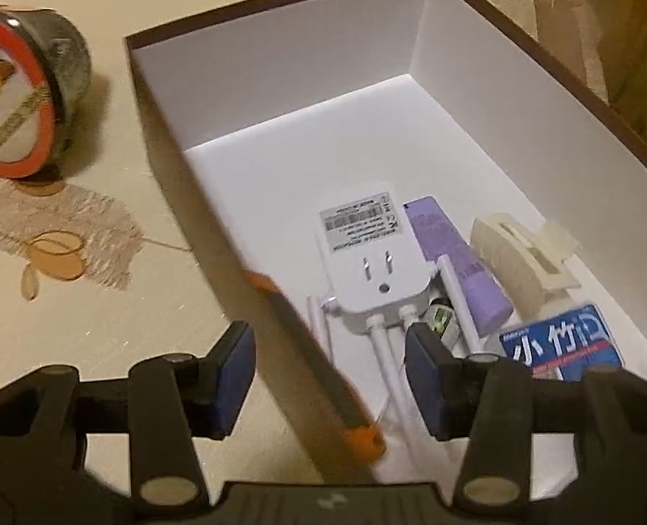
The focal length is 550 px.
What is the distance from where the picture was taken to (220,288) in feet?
1.043

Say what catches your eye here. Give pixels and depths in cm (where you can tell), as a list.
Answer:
- orange cutter (317, 359)
- cream hair clip (525, 263): 34.3 cm
- blue packet (561, 347): 31.4 cm
- purple tube (459, 255): 35.3 cm

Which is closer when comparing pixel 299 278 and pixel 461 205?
pixel 299 278

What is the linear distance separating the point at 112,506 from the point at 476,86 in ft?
1.343

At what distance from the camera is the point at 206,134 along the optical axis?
40.1cm

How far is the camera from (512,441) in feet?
0.248

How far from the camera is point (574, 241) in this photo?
0.377 m

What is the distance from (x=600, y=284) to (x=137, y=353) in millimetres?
326

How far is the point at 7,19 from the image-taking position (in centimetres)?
29.3

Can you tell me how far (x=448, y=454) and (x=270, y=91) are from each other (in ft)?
0.929

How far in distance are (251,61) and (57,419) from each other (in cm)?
33.3

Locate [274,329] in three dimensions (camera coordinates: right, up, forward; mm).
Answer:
(-20, -28, 227)

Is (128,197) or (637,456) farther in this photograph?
(128,197)

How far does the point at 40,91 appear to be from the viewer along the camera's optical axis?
31.6cm

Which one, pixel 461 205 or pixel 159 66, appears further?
pixel 461 205

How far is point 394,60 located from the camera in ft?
1.464

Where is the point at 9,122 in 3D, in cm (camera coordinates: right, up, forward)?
(-22.3, 9.3, 33.6)

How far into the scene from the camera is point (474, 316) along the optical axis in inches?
13.03
